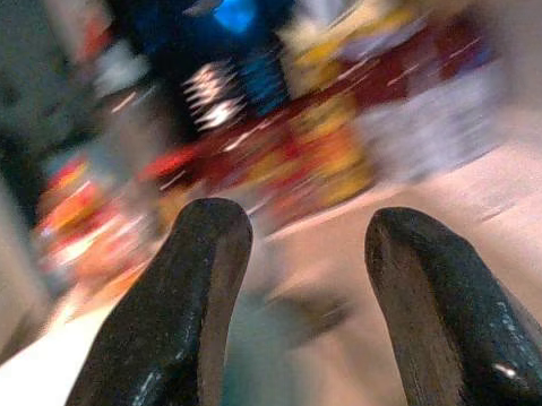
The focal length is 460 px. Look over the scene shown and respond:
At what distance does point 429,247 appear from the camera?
77 millimetres

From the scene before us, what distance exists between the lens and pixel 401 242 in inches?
3.35

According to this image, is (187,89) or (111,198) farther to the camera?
(187,89)

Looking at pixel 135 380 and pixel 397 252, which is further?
pixel 397 252

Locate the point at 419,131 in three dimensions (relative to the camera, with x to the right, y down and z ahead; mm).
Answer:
(166, -80, 516)

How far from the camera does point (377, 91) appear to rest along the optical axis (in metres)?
0.503

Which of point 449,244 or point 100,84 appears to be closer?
point 449,244

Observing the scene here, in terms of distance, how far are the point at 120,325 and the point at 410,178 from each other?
0.504 metres

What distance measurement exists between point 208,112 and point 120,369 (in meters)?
0.646

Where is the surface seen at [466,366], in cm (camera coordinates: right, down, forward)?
(2.5, 2.1, 6.0)

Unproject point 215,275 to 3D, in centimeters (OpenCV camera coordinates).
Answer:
(-0.9, 1.1, 7.2)

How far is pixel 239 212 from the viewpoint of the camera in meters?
0.096

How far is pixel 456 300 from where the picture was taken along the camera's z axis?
0.066 metres

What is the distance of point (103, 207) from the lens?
0.528 m

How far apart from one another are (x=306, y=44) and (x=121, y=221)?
34.3cm

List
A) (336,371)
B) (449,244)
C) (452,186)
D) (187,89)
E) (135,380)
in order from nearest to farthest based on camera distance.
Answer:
(135,380), (449,244), (336,371), (452,186), (187,89)

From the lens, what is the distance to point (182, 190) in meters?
0.571

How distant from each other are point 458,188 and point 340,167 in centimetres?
13.1

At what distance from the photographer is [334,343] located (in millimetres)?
338

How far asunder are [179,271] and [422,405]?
46 millimetres

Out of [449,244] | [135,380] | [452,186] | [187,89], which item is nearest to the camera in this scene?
[135,380]

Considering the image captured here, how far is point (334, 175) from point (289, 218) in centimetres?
7.3

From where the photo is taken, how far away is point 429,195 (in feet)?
1.628
